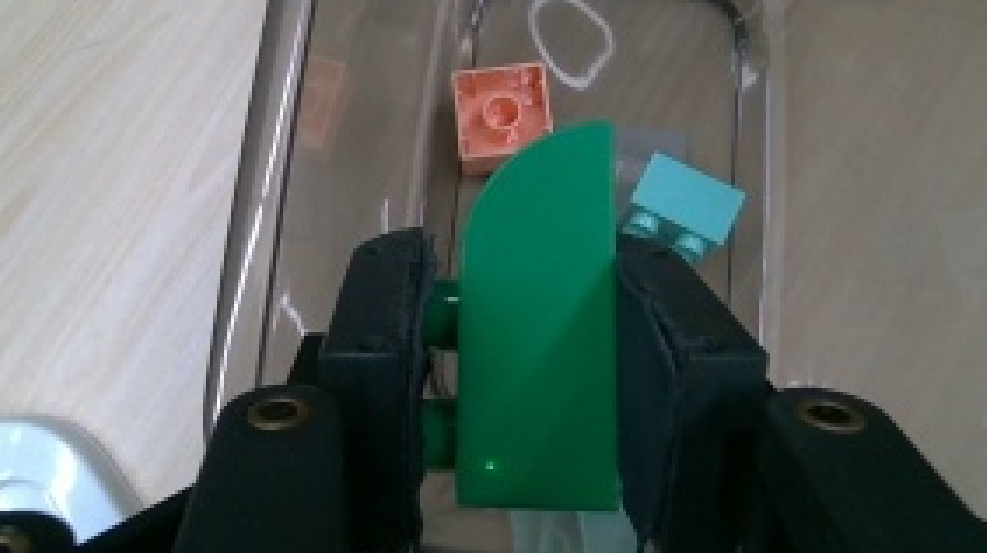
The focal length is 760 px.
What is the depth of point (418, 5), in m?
0.28
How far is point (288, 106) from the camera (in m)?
0.15
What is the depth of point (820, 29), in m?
0.29
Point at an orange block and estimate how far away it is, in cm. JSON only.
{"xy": [502, 106], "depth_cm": 26.2}
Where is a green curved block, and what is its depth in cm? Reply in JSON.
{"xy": [537, 355], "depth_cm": 9.4}
